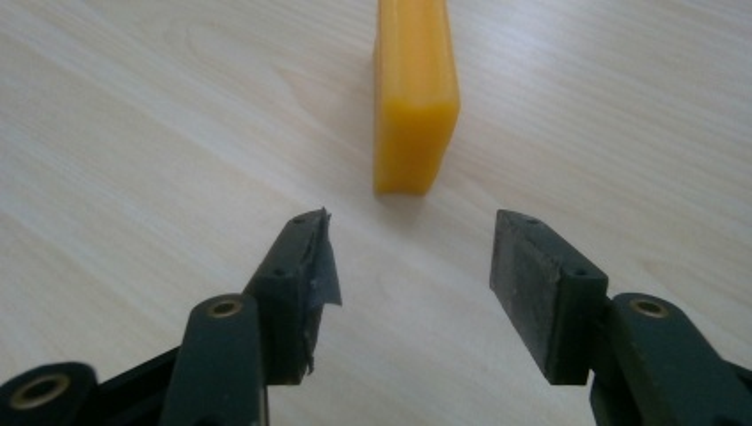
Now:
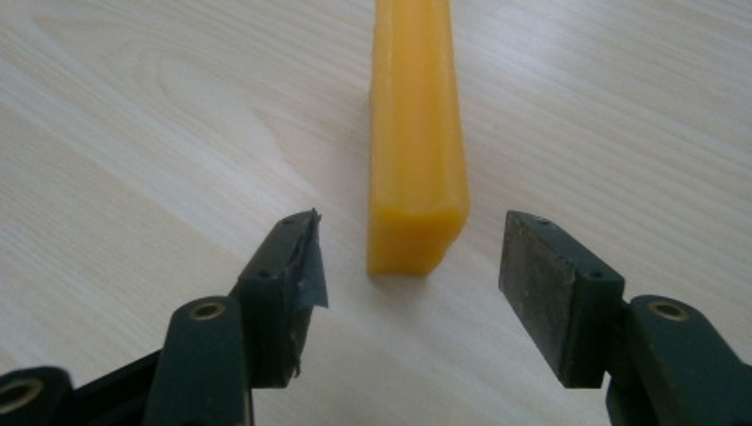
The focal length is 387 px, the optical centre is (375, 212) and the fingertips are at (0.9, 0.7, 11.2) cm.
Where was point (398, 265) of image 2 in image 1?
[401, 178]
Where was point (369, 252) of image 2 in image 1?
[376, 171]
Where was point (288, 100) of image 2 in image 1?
[302, 59]
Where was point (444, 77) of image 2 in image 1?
[440, 11]
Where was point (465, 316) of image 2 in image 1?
[462, 230]
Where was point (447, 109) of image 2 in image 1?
[443, 32]
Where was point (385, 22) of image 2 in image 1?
out of view
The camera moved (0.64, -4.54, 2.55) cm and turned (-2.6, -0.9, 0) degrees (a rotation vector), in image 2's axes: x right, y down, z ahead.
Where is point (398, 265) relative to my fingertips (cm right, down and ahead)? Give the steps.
Match in image 1: (401, 178)
Lens distortion: small
With the camera's turn undone = (401, 178) rotated by (2.6, 0.9, 0) degrees = (407, 160)
Parallax in y = 160 - 265 = -105 px
Pixels from centre = 160 - 212 = -52 px
Depth = (focal length * move down - pixels from centre * move ahead) / parallax = (387 * (-4.54) - (-52) * 2.55) / (-105) = (-1756.98 - (-132.6)) / (-105) = -1624.38 / (-105) = 15.5 cm
Right of the camera = (x - centre x) * depth / focal length = (398 - 375) * 15.5 / 387 = 0.9 cm
Down from the camera = (y - centre y) * depth / focal length = (265 - 212) * 15.5 / 387 = 2.1 cm
Offset = (right, down, depth) - fingertips = (0.9, 2.1, 15.5) - (0.9, 0.7, 11.2) = (0.0, 1.4, 4.3) cm
Would the fingertips close on that exact spot? no
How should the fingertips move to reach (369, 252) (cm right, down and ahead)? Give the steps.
Match in image 1: (376, 171)
Lens distortion: small
With the camera's turn undone = (376, 171) rotated by (2.6, 0.9, 0) degrees = (382, 153)
Parallax in y = 153 - 252 = -99 px
Pixels from centre = 153 - 212 = -59 px
Depth = (focal length * move down - pixels from centre * move ahead) / parallax = (387 * (-4.54) - (-59) * 2.55) / (-99) = (-1756.98 - (-150.45)) / (-99) = -1606.53 / (-99) = 16.2 cm
Right of the camera = (x - centre x) * depth / focal length = (369 - 375) * 16.2 / 387 = -0.3 cm
Down from the camera = (y - centre y) * depth / focal length = (252 - 212) * 16.2 / 387 = 1.7 cm
Offset = (right, down, depth) - fingertips = (-0.3, 1.7, 16.2) - (0.9, 0.7, 11.2) = (-1.2, 1.0, 5.0) cm
Would the fingertips close on that exact spot? no
